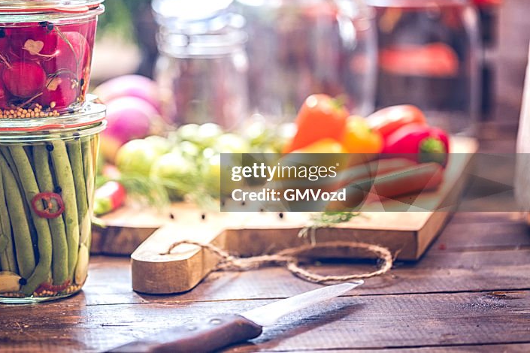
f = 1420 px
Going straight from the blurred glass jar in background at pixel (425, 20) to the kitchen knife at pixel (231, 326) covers 53.1cm.
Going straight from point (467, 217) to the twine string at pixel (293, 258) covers 16.8cm.
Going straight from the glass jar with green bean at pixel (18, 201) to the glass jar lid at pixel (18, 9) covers 11.4cm.
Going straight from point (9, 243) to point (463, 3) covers 54.8cm.
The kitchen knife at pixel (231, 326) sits 78.6cm from the camera.
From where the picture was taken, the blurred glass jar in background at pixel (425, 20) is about 124.0cm away.
